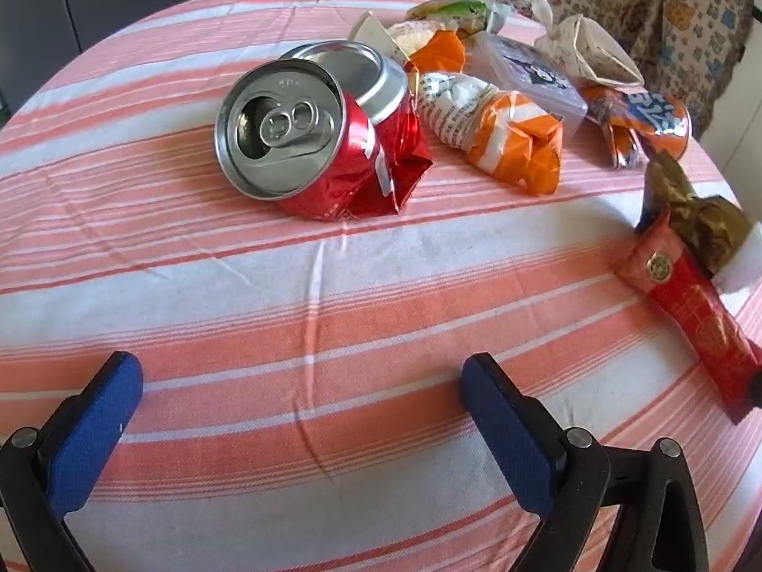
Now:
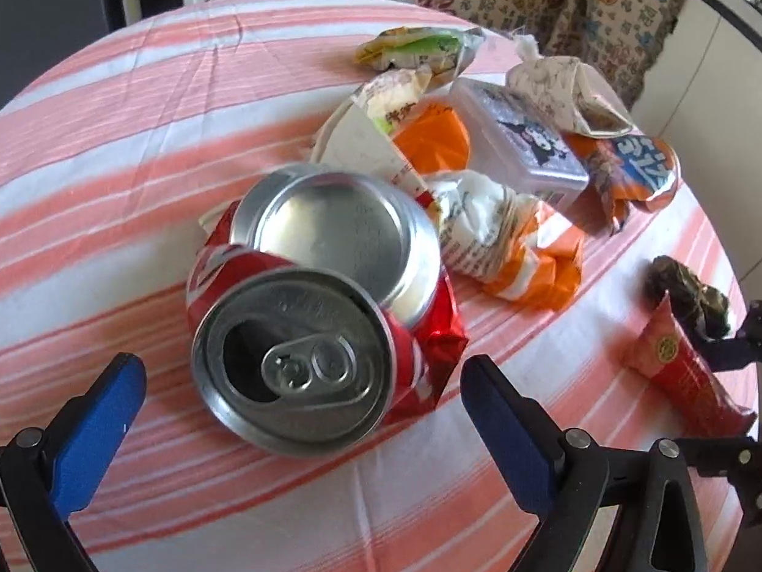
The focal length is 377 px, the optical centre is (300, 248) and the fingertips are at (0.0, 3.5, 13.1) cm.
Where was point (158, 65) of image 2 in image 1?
[247, 14]
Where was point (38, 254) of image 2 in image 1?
[129, 105]
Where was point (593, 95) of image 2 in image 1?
[596, 45]
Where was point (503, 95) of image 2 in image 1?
[519, 46]
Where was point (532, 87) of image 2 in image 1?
[550, 45]
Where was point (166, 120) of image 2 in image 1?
[245, 44]
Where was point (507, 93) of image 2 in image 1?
[525, 47]
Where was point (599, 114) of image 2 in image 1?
[606, 64]
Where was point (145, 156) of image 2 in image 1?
[224, 61]
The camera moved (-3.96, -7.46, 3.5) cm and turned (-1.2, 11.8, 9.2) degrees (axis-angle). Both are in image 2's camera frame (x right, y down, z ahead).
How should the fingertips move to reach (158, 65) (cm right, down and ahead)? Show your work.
Same point in image 1: (247, 14)
Lens distortion: too large to triangulate
Estimated depth ≈ 24.5 cm
Right of the camera ≈ -10.7 cm
Down from the camera ≈ -13.7 cm
Offset = (right, down, depth) − fingertips = (-10.7, -13.7, 24.5) − (0.0, 3.5, 13.1) = (-10.7, -17.2, 11.4) cm
Between the fingers? no
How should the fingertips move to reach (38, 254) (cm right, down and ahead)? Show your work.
Same point in image 1: (129, 105)
Lens distortion: too large to triangulate
Estimated depth ≈ 14.3 cm
Right of the camera ≈ -12.1 cm
Down from the camera ≈ 0.3 cm
Offset = (right, down, depth) − fingertips = (-12.1, 0.3, 14.3) − (0.0, 3.5, 13.1) = (-12.1, -3.2, 1.2) cm
Between the fingers? no
